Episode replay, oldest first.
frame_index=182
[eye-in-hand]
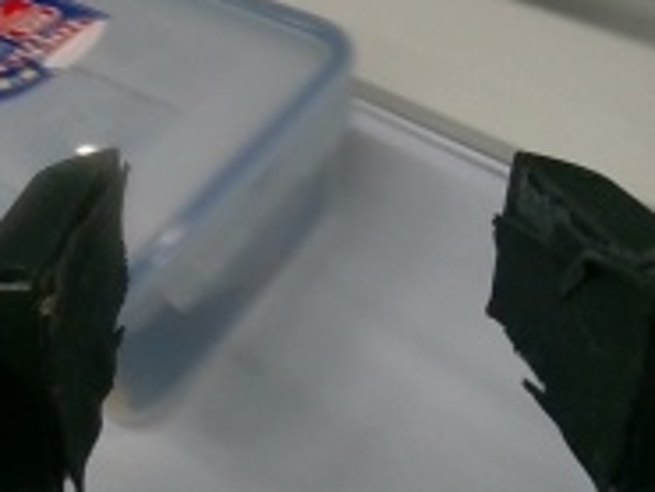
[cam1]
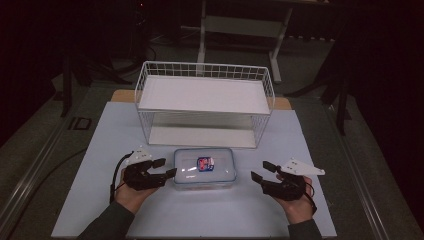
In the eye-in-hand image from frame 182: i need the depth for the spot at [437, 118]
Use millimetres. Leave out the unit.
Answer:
286
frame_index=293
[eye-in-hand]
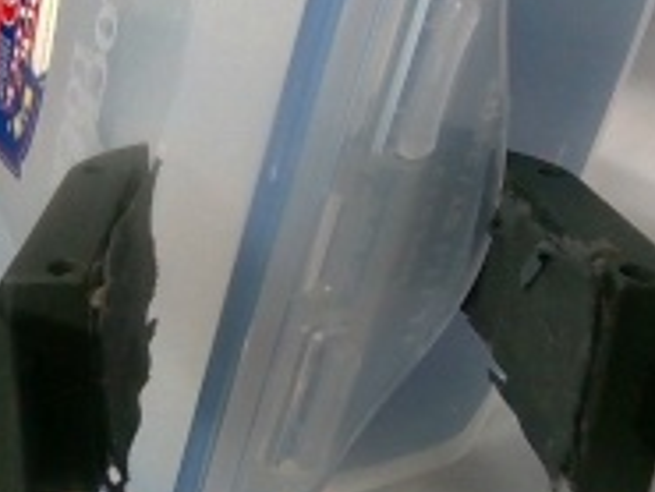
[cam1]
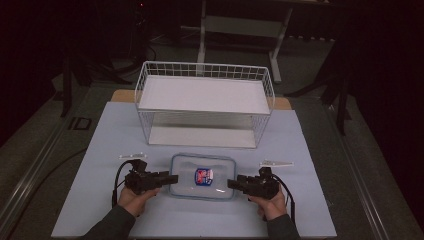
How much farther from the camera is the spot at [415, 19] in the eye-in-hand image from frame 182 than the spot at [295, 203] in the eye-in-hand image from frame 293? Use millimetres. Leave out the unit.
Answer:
235
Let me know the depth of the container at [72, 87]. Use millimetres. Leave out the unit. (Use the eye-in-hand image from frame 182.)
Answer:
209
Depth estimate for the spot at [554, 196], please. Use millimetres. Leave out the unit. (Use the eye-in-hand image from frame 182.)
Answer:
91
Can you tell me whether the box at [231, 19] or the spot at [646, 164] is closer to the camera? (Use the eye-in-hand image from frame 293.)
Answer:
box at [231, 19]
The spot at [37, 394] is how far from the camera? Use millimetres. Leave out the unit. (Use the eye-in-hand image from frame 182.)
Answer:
71
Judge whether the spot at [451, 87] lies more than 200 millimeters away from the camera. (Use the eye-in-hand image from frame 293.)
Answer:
no
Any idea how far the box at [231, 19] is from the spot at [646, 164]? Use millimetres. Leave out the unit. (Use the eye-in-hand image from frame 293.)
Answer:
106
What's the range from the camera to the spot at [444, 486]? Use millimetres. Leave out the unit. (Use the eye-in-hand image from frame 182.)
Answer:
214
